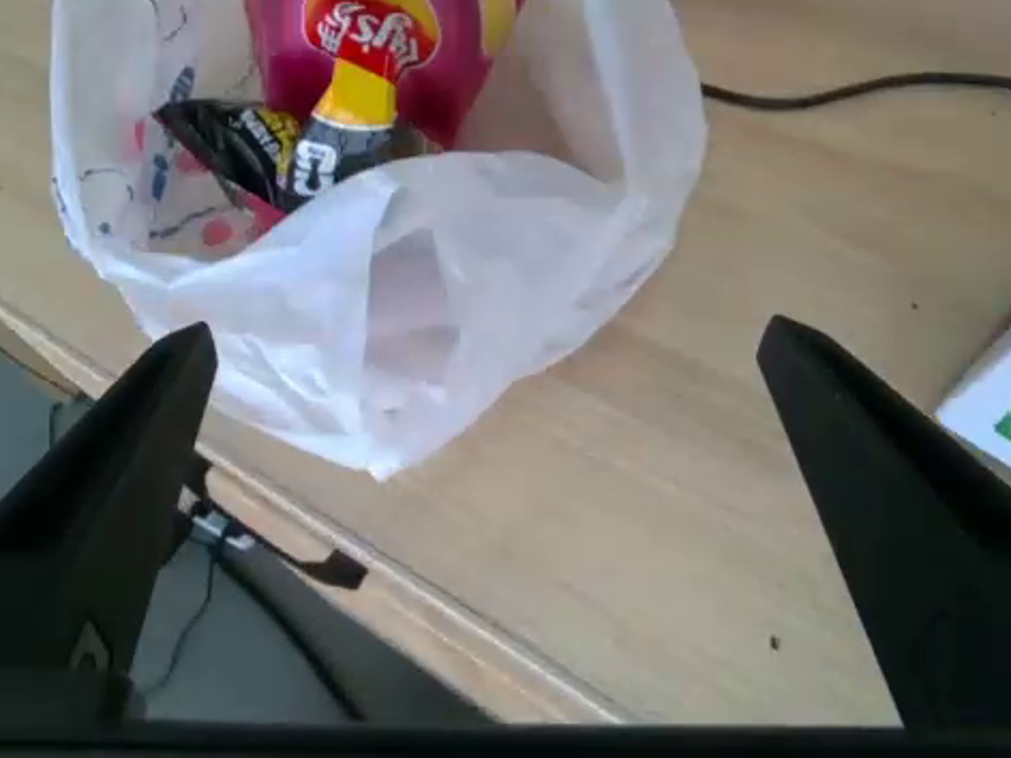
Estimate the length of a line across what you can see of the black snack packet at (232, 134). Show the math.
Physical size ~ 3.1 cm
Endpoints: (214, 171), (248, 104)
Size in the image = sqrt((248 - 214)**2 + (171 - 104)**2) = 75 px
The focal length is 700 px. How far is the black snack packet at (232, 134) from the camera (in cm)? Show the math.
Distance = focal length * physical size / size in the image = 700 * 3.1 / 75 = 28.9 cm
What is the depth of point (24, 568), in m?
0.071
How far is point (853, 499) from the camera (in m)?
0.095
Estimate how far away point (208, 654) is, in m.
1.135
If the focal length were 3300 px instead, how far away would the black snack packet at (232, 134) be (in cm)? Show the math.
Distance = focal length * physical size / size in the image = 3300 * 3.1 / 75 = 136.4 cm
